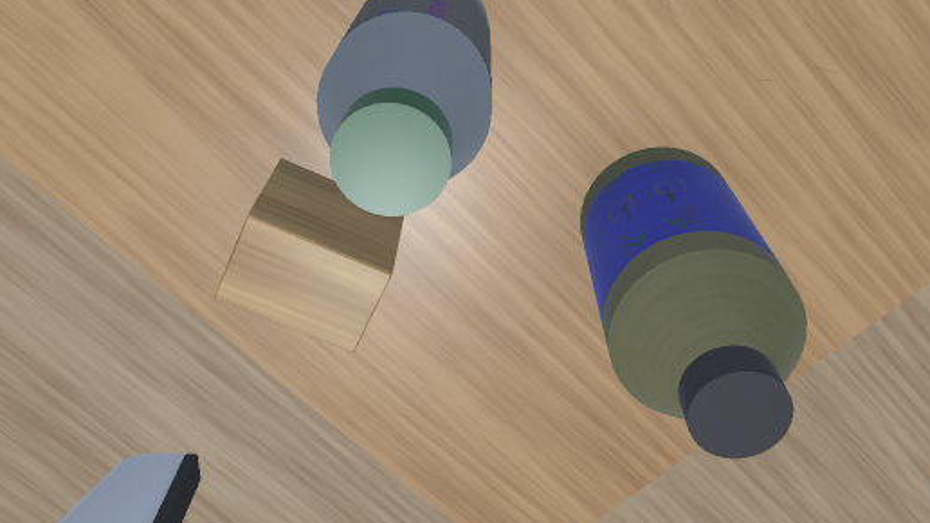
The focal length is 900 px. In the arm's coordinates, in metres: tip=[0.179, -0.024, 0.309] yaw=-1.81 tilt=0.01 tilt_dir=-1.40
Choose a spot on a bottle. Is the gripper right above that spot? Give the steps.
Bottle: pixel (408, 92)
Going straight down, the gripper lands at: (510, 17)
Error right in the image ~ -0.030 m
Error up in the image ~ 0.007 m (as if seen from straight overhead; perspective puts the point's pixel below the landing spot)
Image right, in the arm's axes = (cos(yaw), sin(yaw)) = (cos(-1.81), sin(-1.81)) = (-0.237, -0.972)
Image up, in the arm's axes = (-sin(yaw), cos(yaw)) = (0.972, -0.237)
Move = error right * image right + error up * image up = -0.030 * (-0.237, -0.972) + 0.007 * (0.972, -0.237) = (0.014, 0.028) m
Target = tip + move = (0.179, -0.024) + (0.014, 0.028) = (0.193, 0.004) m
Distance to move = sqrt(0.014**2 + 0.028**2) = 0.031 m
Lined up (within 0.02 m)? 0.031 >= 0.02, so no
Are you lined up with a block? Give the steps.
Block: pixel (310, 258)
Going straight down, the gripper lands at: (510, 17)
Error right in the image ~ -0.072 m
Error up in the image ~ -0.076 m
Image right, in the arm's axes = (cos(yaw), sin(yaw)) = (cos(-1.81), sin(-1.81)) = (-0.237, -0.972)
Image up, in the arm's axes = (-sin(yaw), cos(yaw)) = (0.972, -0.237)
Move = error right * image right + error up * image up = -0.072 * (-0.237, -0.972) + (-0.076) * (0.972, -0.237) = (-0.057, 0.088) m
Target = tip + move = (0.179, -0.024) + (-0.057, 0.088) = (0.122, 0.064) m
Distance to move = sqrt((-0.057)**2 + 0.088**2) = 0.105 m
Lined up (within 0.02 m)? 0.105 >= 0.02, so no
